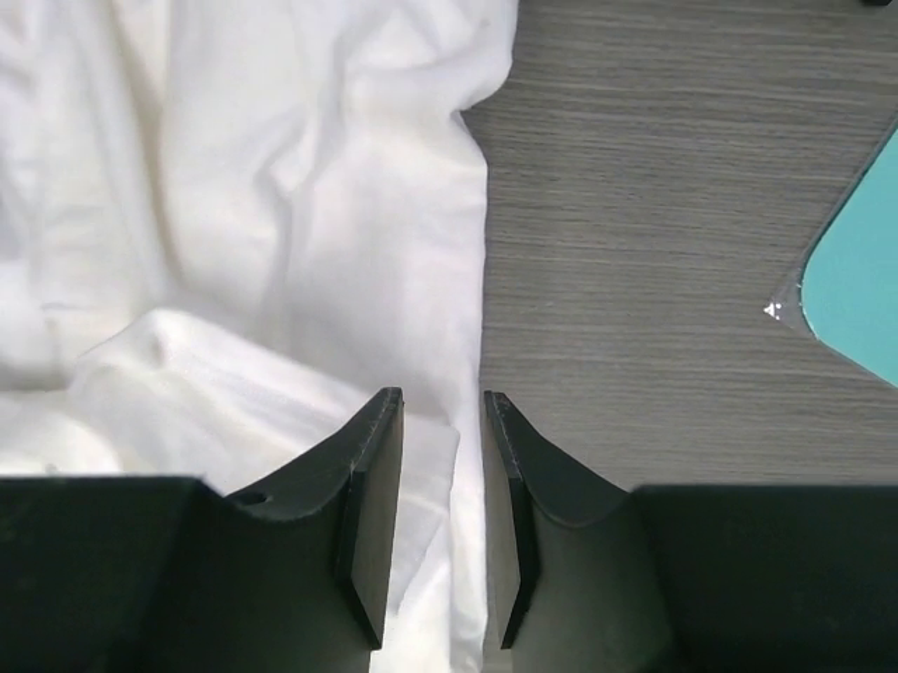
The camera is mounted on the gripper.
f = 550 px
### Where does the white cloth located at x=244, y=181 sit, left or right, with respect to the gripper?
left

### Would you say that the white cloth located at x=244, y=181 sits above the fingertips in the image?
yes

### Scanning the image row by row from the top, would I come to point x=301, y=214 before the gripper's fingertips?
yes

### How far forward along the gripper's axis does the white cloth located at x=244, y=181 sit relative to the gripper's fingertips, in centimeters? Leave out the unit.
9.3

